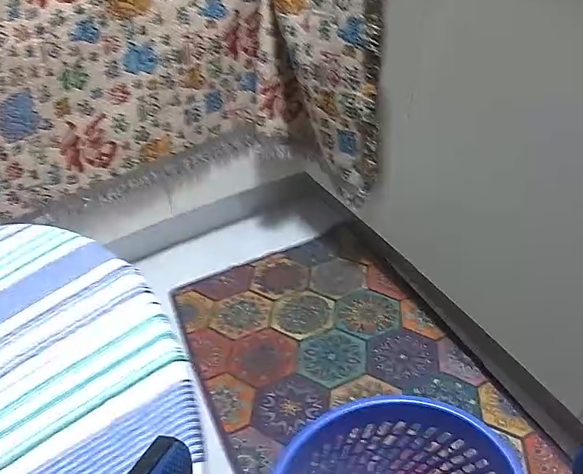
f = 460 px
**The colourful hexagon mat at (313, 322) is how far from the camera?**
About 899 mm

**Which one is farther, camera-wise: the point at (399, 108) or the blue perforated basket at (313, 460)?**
The point at (399, 108)

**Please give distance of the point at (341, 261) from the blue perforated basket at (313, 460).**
About 622 mm

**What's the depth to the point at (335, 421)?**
About 443 mm

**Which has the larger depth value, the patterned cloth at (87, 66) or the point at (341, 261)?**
The point at (341, 261)

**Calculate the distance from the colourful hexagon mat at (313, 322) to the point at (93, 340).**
About 642 mm

